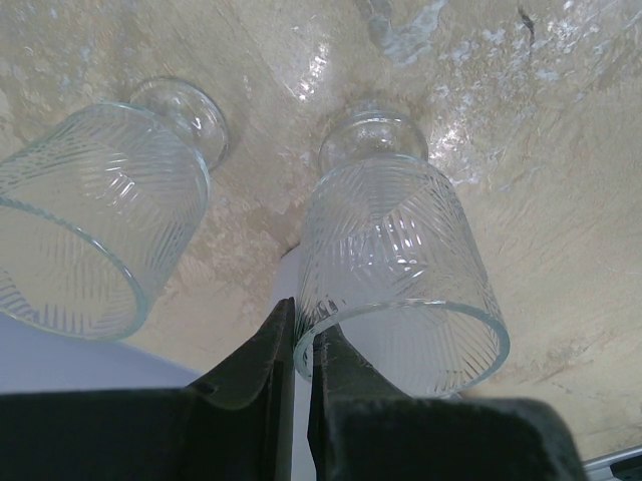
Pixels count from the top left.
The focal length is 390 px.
- Is the surface at (325, 40) farther from the camera than the surface at (26, 411)? Write 1 for yes and 0 for no.
- 1
- The surface at (26, 411) to the surface at (564, 411), how far (m)?
- about 0.430 m
- The surface at (564, 411) or the surface at (522, 413), which one's closer?
- the surface at (522, 413)
